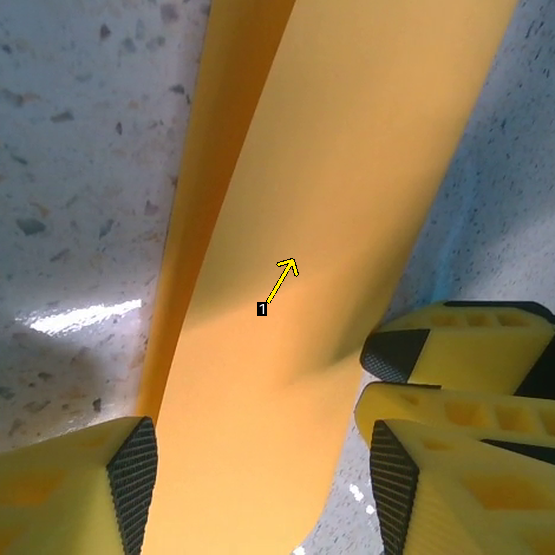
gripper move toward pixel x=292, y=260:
0.7 cm right, 2.1 cm up, 4.0 cm forward
